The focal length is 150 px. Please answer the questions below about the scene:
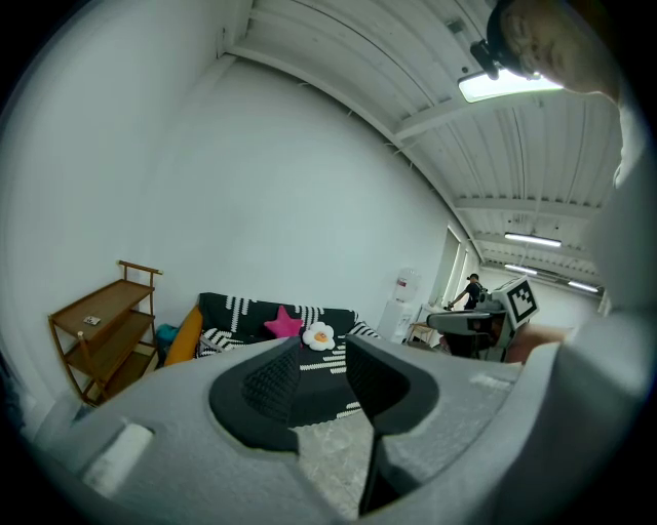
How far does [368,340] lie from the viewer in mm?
95

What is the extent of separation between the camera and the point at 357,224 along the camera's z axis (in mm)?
1624

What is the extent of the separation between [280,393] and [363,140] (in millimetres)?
2107

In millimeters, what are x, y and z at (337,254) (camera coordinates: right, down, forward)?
(106, -47, 1557)

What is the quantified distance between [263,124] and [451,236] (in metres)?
4.055

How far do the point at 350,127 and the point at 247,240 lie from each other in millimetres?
1627

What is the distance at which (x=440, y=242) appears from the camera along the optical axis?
261.5 centimetres

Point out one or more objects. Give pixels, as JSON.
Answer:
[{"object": "strip light", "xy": [509, 84]}]

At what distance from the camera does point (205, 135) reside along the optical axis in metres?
0.841

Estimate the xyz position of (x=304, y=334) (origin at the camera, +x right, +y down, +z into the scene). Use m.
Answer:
(-0.207, 0.700, 1.340)

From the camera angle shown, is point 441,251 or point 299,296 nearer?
point 299,296

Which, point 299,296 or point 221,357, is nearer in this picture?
point 221,357

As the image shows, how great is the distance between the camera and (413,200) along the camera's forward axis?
80.31 inches

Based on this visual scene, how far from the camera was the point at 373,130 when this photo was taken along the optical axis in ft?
5.126

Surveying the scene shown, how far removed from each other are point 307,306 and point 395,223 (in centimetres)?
150.3

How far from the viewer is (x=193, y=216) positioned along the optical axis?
93.5 cm

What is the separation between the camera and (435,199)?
236.1 centimetres

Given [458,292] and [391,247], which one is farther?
[458,292]
